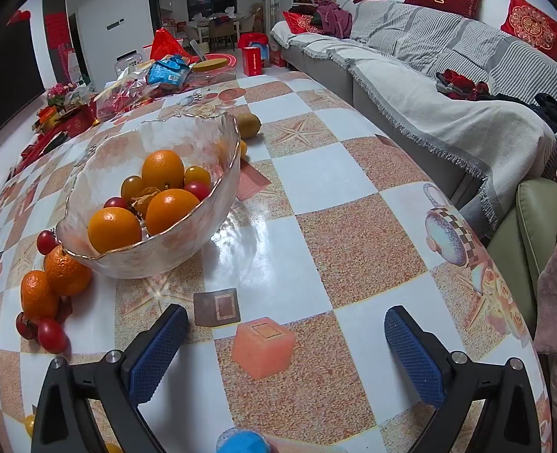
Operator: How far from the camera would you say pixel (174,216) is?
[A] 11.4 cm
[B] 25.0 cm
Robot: A
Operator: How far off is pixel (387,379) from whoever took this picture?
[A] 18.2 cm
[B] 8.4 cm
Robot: B
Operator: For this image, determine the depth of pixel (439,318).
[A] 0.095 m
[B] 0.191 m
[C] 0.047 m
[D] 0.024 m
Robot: A
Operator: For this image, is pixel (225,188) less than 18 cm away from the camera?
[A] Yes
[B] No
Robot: A
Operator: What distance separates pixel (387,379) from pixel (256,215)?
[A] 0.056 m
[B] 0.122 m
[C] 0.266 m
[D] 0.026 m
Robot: B
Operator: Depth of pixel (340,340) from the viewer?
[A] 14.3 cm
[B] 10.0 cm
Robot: B
